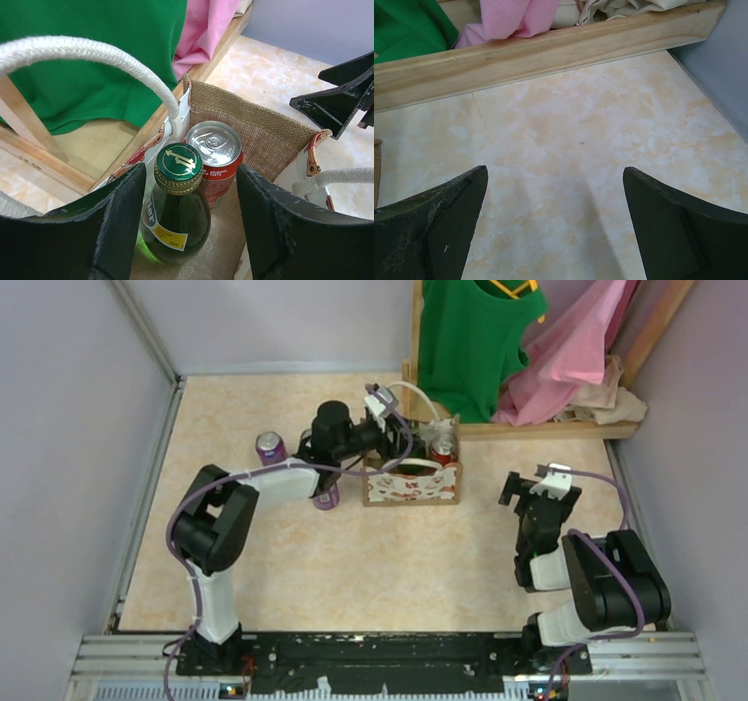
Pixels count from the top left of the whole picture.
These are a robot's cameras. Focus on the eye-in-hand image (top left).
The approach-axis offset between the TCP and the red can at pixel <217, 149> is 0.051 metres.
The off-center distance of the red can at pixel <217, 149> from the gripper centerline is 0.025 metres to the right.
